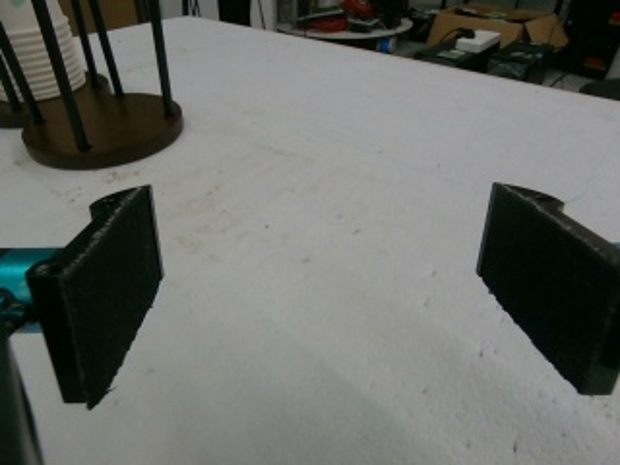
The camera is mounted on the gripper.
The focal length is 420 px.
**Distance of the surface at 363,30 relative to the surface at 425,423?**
85.6 in.

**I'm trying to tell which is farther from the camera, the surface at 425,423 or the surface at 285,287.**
The surface at 285,287.

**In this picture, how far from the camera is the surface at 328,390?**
5.6 in.

